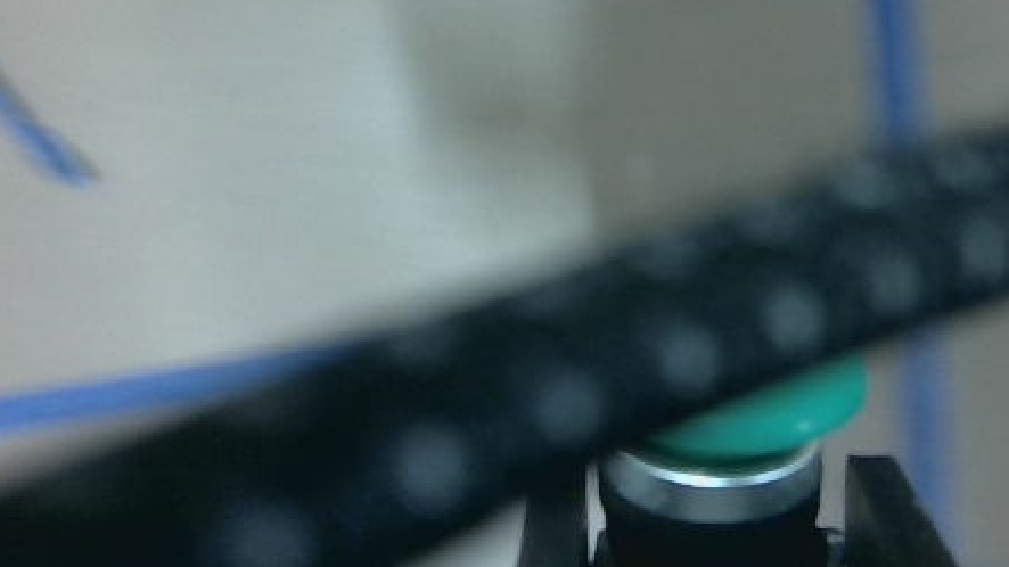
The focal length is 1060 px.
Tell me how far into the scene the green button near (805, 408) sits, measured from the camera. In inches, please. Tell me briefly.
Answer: The green button near (805, 408) lies at roughly 4.9 in from the camera.
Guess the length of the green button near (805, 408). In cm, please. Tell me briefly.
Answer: The longest visible dimension of the green button near (805, 408) is 2.4 cm.
